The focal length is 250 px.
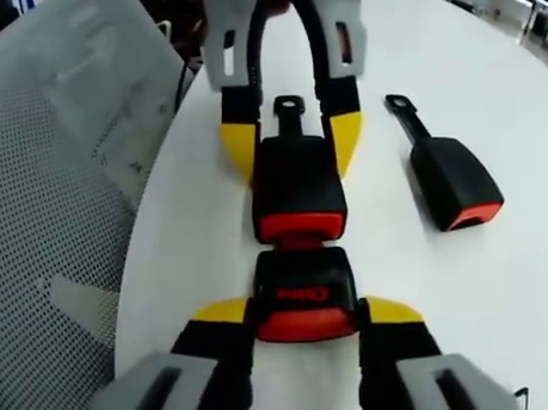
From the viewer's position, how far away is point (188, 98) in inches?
9.85

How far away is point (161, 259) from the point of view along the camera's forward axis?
0.493 feet

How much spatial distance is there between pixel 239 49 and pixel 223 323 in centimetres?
13.5

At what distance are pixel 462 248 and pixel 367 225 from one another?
72 mm

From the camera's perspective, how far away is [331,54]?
120 millimetres

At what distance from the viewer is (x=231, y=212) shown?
0.544ft

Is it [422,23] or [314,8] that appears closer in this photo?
[314,8]

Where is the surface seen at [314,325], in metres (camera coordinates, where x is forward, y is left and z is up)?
(0.102, -0.017, -0.054)

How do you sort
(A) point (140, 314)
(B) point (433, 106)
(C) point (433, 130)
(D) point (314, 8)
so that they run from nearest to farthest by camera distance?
(D) point (314, 8) → (A) point (140, 314) → (C) point (433, 130) → (B) point (433, 106)

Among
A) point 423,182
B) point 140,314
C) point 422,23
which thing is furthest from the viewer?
point 422,23

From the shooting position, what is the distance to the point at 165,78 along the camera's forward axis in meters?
0.242

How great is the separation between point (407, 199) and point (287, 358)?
0.129 m

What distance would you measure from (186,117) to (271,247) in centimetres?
16.1

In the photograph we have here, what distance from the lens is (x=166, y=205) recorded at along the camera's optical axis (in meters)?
0.173

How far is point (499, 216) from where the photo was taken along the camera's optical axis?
0.142m

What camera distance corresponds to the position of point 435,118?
0.683ft

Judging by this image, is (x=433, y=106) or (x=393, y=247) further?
(x=433, y=106)

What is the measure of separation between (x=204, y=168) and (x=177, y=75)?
0.155 m

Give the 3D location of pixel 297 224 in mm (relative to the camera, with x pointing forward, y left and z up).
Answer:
(129, -12, -10)

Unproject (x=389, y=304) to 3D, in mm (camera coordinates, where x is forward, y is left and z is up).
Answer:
(94, -48, -44)

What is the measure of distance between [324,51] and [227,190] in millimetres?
111

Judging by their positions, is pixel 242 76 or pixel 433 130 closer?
pixel 242 76

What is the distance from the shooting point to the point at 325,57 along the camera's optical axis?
123 millimetres
